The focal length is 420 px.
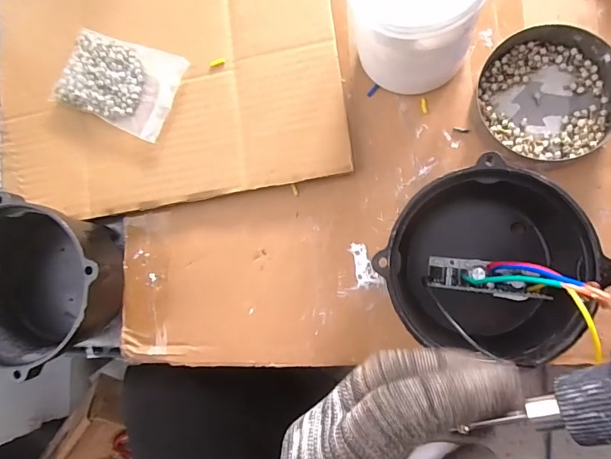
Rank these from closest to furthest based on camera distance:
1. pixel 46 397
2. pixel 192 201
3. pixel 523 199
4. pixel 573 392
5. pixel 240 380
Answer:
pixel 573 392 → pixel 523 199 → pixel 192 201 → pixel 240 380 → pixel 46 397

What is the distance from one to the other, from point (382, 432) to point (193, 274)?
26.3cm

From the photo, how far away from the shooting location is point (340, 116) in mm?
359

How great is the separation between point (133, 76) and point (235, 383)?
344 mm

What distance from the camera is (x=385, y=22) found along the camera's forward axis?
27.3cm

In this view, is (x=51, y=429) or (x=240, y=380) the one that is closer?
(x=240, y=380)

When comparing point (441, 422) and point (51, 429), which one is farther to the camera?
point (51, 429)

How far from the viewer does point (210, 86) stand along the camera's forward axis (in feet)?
1.251

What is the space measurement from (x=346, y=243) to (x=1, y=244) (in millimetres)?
320

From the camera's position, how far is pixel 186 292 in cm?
38.1

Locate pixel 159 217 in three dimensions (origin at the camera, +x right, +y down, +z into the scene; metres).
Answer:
(-0.134, -0.011, 0.398)

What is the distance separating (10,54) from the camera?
43.6cm

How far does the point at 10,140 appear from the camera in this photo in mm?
439

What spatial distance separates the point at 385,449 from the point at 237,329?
227 mm

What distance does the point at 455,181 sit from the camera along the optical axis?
0.883 feet

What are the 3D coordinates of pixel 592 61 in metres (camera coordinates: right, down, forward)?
(0.228, -0.133, 0.323)

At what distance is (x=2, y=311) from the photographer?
0.400 m

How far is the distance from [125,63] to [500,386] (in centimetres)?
40.1

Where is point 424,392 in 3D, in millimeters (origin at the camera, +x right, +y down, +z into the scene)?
(46, 62, 159)

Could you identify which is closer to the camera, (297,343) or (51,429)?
(297,343)

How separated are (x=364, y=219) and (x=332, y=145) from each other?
0.223 feet

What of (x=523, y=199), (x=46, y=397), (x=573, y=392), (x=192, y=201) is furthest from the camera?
(x=46, y=397)

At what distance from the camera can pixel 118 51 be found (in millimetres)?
401
